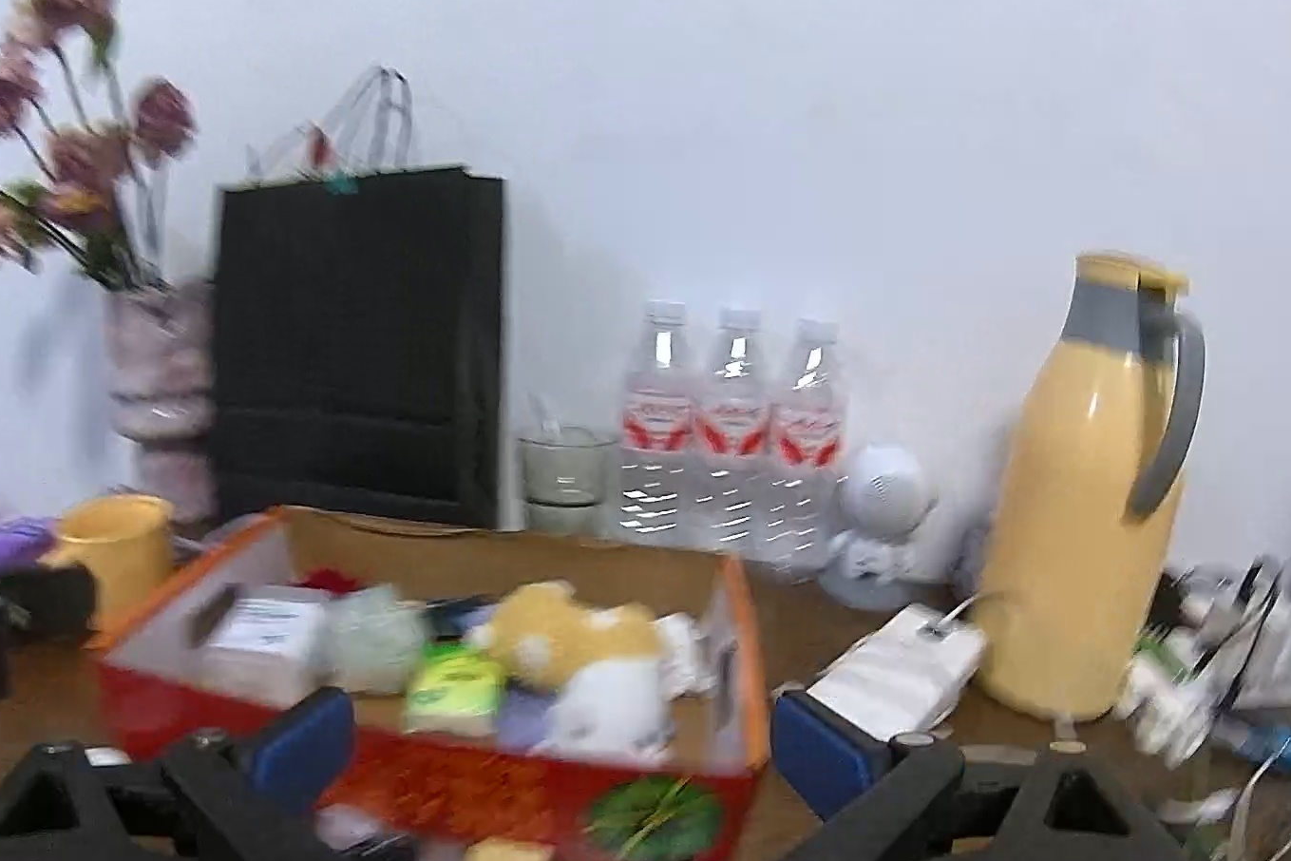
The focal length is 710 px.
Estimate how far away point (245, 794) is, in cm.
7.3
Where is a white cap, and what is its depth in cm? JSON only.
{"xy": [660, 310], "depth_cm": 55.0}
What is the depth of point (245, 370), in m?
0.56
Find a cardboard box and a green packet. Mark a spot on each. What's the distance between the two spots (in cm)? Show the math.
Cardboard box: pixel (418, 782), depth: about 28.7 cm
Green packet: pixel (455, 692), depth: about 38.8 cm
Offset across the image: about 1.8 cm
Depth offset = 38.8 - 28.7 = 10.1 cm
Distance = sqrt(offset across the image^2 + depth offset^2) = sqrt(1.8^2 + 10.1^2) = 10.3 cm
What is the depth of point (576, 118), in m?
0.54
